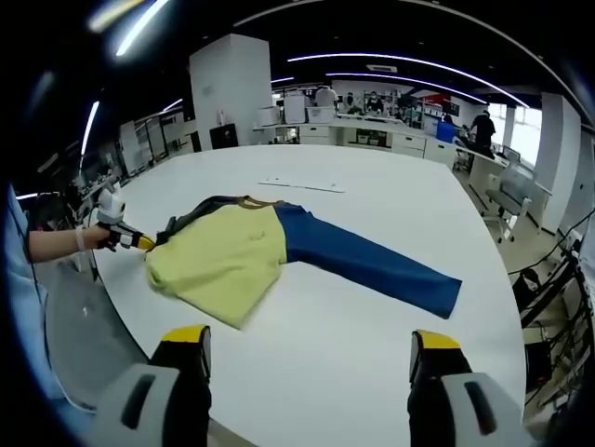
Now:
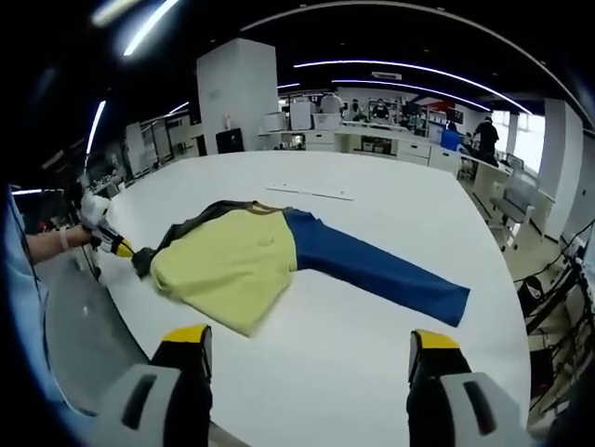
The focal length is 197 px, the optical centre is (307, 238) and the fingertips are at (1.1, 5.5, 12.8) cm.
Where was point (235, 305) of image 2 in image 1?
[227, 299]
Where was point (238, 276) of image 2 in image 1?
[230, 270]
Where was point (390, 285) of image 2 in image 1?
[379, 277]
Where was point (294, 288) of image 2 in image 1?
[284, 280]
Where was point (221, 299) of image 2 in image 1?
[214, 293]
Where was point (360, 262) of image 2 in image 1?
[349, 254]
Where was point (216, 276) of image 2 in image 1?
[208, 271]
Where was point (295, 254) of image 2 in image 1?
[285, 247]
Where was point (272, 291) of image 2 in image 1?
[263, 284]
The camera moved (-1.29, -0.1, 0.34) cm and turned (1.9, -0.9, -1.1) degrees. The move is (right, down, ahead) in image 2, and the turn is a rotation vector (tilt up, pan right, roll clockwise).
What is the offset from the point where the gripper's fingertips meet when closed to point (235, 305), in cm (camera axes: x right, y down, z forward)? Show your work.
Same point in image 1: (227, 299)
Lens distortion: small
With the camera's turn undone = (227, 299) rotated by (-1.9, 0.9, 1.1) degrees = (229, 304)
Parallax in x = 229 − 235 = -6 px, too small to triangulate
Depth by eye ≈ 26.9 cm
Right of the camera ≈ -10.9 cm
Down from the camera ≈ 10.1 cm
Offset = (right, down, depth) − fingertips = (-10.9, 10.1, 26.9) − (1.1, 5.5, 12.8) = (-12.0, 4.6, 14.1) cm
Would closing now pinch that exact spot? no
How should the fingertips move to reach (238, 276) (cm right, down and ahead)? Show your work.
Same point in image 1: (230, 270)
Lens distortion: small
With the camera's turn undone = (230, 270) rotated by (-1.9, 0.9, 1.1) degrees = (232, 275)
Parallax in x = 232 − 238 = -6 px, too small to triangulate
Depth by eye ≈ 31.8 cm
Right of the camera ≈ -11.9 cm
Down from the camera ≈ 6.4 cm
Offset = (right, down, depth) − fingertips = (-11.9, 6.4, 31.8) − (1.1, 5.5, 12.8) = (-13.0, 0.9, 19.0) cm
Would closing now pinch that exact spot? no
